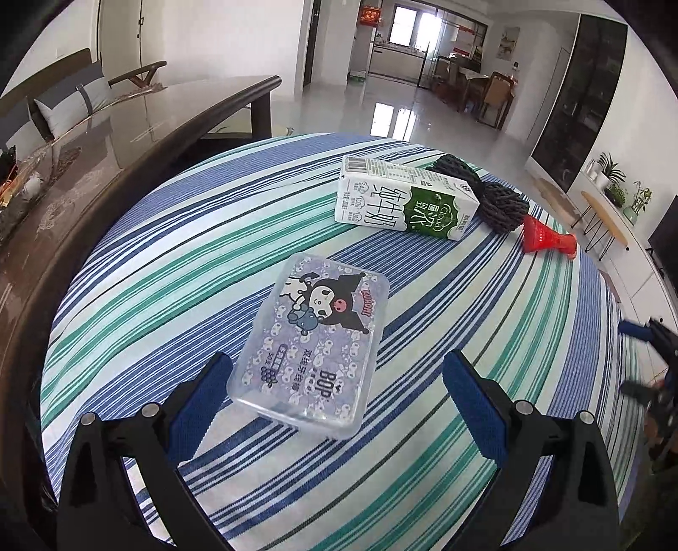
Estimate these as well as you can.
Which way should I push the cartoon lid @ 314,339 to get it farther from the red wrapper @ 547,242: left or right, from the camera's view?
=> left
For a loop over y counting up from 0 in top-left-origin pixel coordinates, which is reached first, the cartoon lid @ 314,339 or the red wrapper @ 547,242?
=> the red wrapper
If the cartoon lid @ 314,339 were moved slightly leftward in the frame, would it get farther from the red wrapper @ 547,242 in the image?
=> yes
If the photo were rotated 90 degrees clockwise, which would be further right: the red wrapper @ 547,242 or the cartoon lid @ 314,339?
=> the red wrapper
